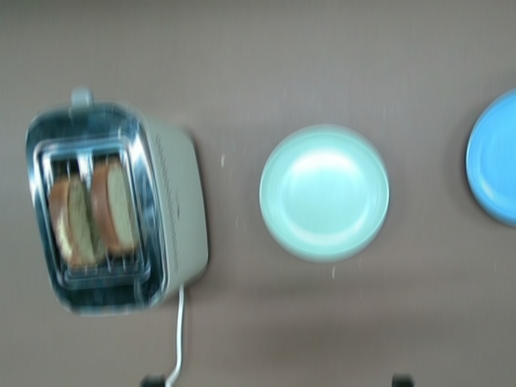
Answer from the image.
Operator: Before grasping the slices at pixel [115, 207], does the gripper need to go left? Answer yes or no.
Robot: yes
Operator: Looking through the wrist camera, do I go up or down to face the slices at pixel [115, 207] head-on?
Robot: up
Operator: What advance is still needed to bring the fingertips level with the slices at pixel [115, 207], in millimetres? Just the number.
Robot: 262
